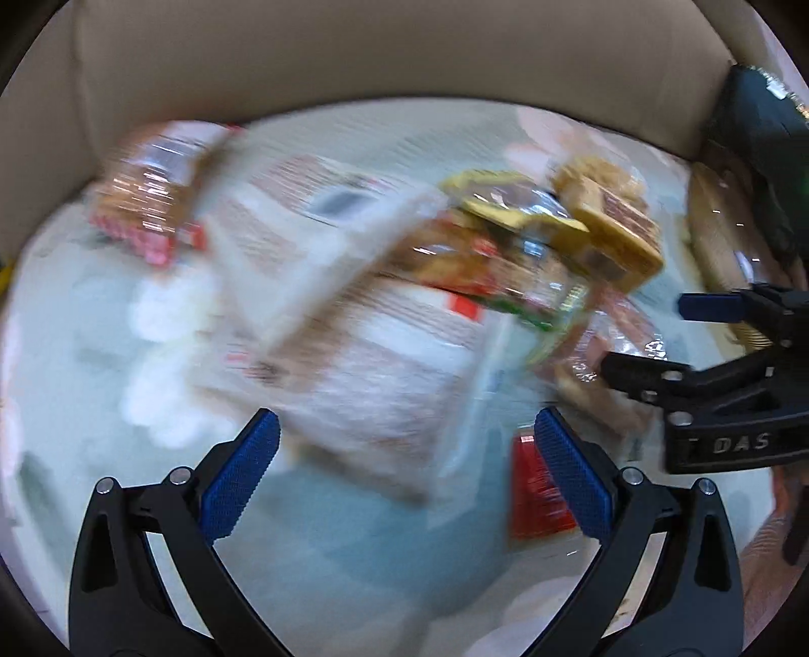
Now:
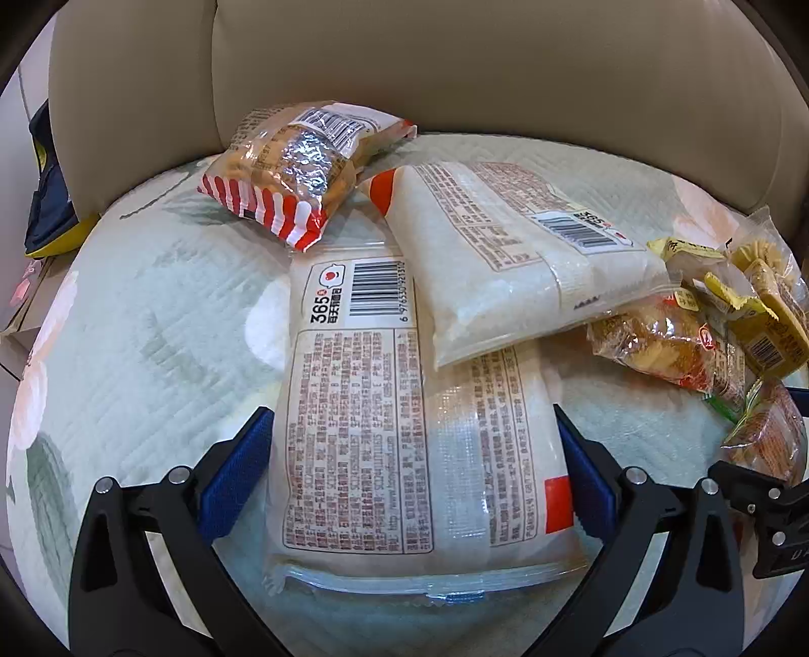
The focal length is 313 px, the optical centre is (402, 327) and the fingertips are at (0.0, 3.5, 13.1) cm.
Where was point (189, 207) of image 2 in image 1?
[86, 235]
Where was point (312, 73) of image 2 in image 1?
[156, 97]
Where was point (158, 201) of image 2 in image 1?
[62, 235]
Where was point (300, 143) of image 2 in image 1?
[143, 179]
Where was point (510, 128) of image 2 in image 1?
[334, 97]
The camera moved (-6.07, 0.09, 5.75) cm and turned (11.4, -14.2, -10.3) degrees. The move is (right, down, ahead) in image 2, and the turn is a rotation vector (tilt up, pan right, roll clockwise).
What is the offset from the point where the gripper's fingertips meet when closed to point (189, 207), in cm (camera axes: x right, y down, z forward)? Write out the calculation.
In image 1: (86, 235)
Lens distortion: too large to triangulate
Depth by eye: about 18.4 cm
Right of the camera: about -16.3 cm
Down from the camera: about -9.2 cm
Offset = (right, down, depth) - fingertips = (-16.3, -9.2, 18.4) - (0.0, 3.5, 13.1) = (-16.3, -12.7, 5.3) cm
Is that point where the fingertips would close? no
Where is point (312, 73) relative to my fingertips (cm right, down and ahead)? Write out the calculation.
In image 1: (156, 97)
Lens distortion: too large to triangulate
Depth by eye: about 18.0 cm
Right of the camera: about -7.3 cm
Down from the camera: about -20.4 cm
Offset = (right, down, depth) - fingertips = (-7.3, -20.4, 18.0) - (0.0, 3.5, 13.1) = (-7.3, -23.9, 4.9) cm
Is that point where the fingertips would close? no
